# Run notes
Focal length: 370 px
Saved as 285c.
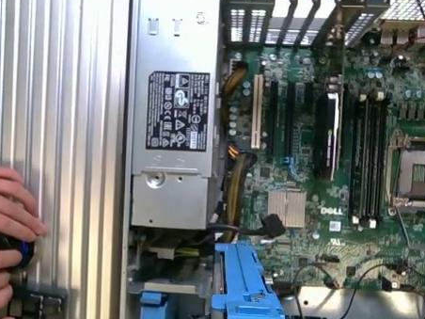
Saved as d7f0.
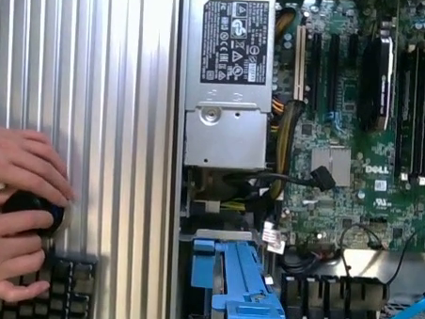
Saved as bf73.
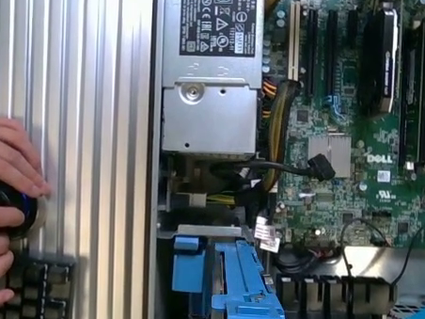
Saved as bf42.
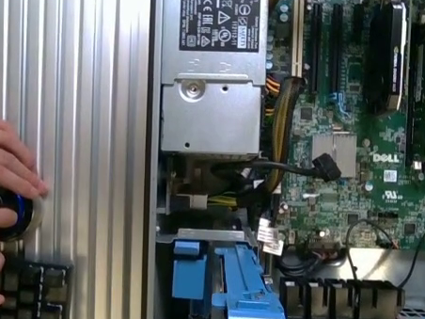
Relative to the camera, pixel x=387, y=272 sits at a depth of 15.2 in.
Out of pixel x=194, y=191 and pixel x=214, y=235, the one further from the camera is pixel x=194, y=191.
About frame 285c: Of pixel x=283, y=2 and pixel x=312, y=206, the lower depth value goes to pixel x=283, y=2.
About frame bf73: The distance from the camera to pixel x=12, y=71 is 17.1 in.
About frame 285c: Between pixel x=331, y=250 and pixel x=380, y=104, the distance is 7.2 in.
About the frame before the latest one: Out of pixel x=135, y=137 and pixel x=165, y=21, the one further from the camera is pixel x=135, y=137.
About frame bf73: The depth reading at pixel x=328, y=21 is 15.6 in.
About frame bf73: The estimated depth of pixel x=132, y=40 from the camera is 16.9 in.
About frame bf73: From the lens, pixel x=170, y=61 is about 10.0 in away.
